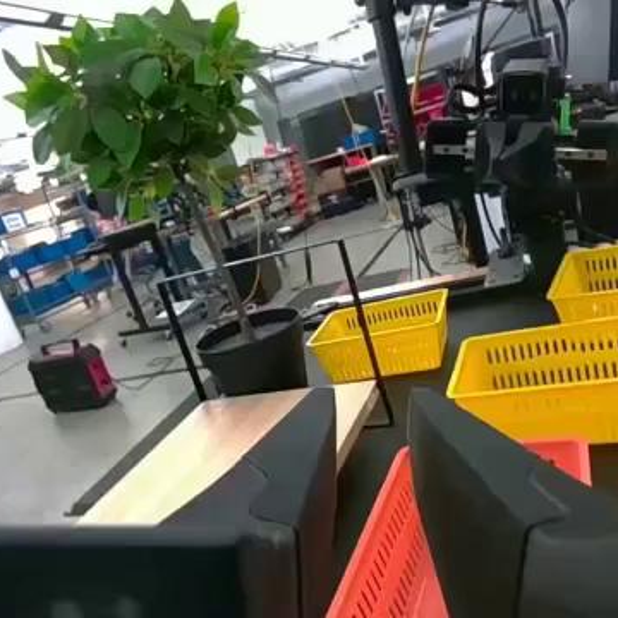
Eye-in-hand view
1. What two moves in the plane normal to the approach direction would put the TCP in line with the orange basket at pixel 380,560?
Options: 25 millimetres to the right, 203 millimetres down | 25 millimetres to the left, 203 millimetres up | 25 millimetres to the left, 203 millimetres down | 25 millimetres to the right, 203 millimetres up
25 millimetres to the right, 203 millimetres down
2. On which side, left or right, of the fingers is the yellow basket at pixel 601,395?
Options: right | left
right
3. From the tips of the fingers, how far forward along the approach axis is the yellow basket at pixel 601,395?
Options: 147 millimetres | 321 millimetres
321 millimetres
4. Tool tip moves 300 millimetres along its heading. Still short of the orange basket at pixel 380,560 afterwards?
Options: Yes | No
No
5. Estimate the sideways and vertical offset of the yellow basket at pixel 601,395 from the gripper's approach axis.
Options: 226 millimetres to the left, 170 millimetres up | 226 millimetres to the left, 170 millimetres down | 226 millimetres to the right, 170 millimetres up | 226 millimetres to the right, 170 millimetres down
226 millimetres to the right, 170 millimetres down
